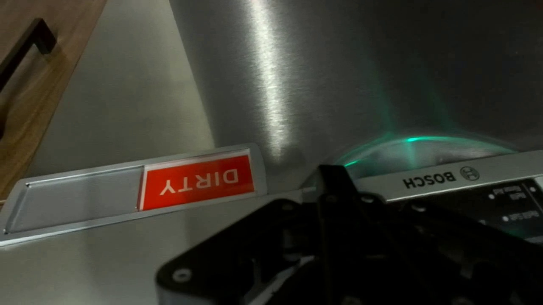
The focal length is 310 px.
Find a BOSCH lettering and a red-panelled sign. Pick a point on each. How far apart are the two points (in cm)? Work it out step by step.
BOSCH lettering: at (413, 182), depth ≈ 20.1 cm
Red-panelled sign: at (180, 184), depth ≈ 21.9 cm
Offset in the image plane ≈ 15.6 cm
Depth offset = 21.9 − 20.1 = 1.8 cm
Straight-line distance = √(offset in the image plane² + depth offset²) = √(15.6² + 1.8²) = 15.7 cm
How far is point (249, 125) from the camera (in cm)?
26.7
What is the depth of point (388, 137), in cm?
25.3
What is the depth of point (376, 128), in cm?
26.1
